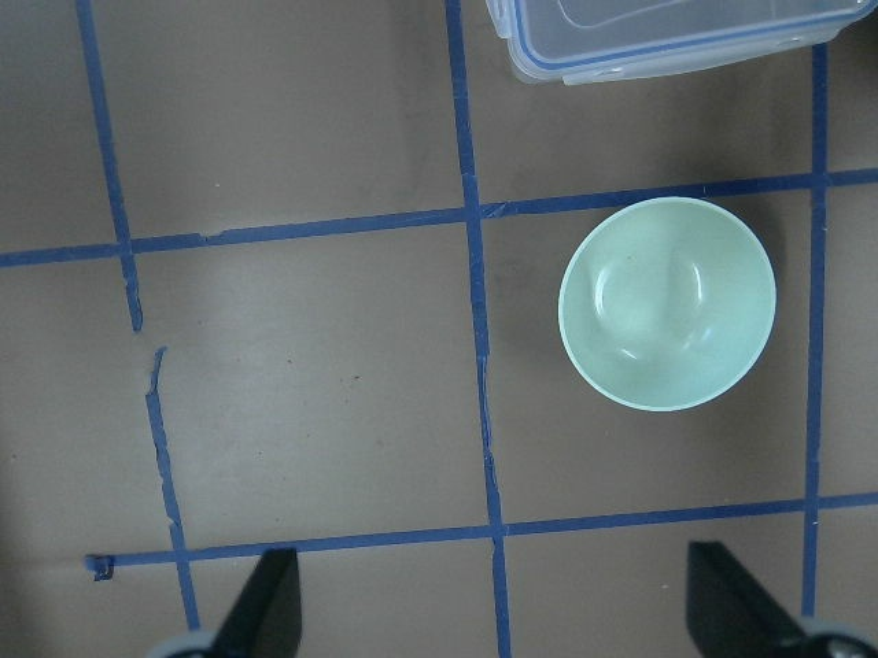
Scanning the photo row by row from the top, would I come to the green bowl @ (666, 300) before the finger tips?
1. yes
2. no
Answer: 1
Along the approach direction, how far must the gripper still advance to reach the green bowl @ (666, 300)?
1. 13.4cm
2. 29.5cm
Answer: 2
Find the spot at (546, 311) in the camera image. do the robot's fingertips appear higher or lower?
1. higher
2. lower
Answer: 2
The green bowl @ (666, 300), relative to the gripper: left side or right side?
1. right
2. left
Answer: 1
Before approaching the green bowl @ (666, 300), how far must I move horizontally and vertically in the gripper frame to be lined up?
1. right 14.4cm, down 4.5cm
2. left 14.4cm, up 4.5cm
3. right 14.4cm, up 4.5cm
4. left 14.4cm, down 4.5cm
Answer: 3
